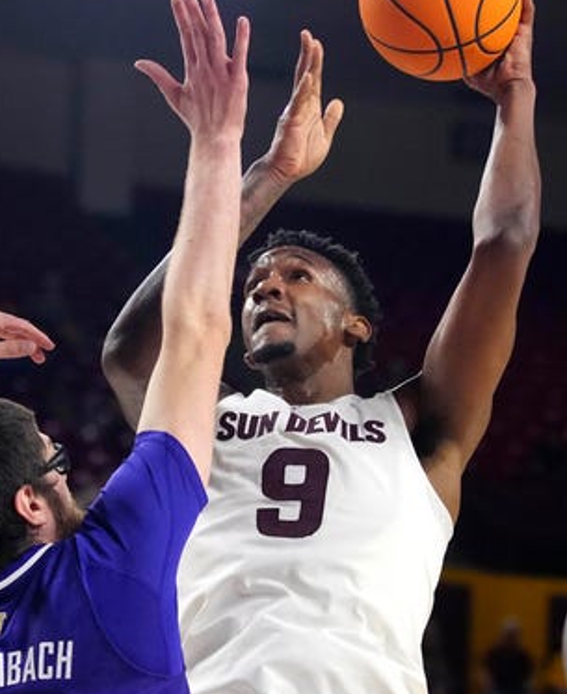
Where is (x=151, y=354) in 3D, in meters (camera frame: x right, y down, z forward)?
(-0.33, 0.02, 4.85)

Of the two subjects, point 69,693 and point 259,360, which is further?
point 259,360

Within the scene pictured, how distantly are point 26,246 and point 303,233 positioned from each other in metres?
14.5

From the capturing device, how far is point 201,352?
3.56m

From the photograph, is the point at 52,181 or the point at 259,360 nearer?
the point at 259,360

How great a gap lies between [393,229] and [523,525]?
5792 millimetres

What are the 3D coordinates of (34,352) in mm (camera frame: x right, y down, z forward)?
(-525, 12, 4136)

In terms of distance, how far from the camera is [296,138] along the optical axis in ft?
16.2

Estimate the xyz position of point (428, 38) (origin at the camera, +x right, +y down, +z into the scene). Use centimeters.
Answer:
(37, -79, 509)

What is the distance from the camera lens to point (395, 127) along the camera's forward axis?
22.0m

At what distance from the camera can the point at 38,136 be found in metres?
21.2

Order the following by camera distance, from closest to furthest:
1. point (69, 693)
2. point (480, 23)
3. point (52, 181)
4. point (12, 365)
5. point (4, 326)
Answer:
1. point (69, 693)
2. point (4, 326)
3. point (480, 23)
4. point (12, 365)
5. point (52, 181)

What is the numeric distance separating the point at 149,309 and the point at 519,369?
14.9 m

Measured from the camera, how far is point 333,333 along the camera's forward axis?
193 inches

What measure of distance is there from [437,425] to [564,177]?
17707 millimetres

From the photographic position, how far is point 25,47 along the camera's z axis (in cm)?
2111

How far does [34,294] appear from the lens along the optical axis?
18352 mm

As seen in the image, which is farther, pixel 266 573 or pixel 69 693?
pixel 266 573

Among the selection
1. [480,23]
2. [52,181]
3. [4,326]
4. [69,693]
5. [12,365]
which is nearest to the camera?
[69,693]

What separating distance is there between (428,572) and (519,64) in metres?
1.42

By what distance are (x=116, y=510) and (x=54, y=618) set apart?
218mm

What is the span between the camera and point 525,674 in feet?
46.5

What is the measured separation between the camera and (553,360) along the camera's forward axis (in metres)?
19.8
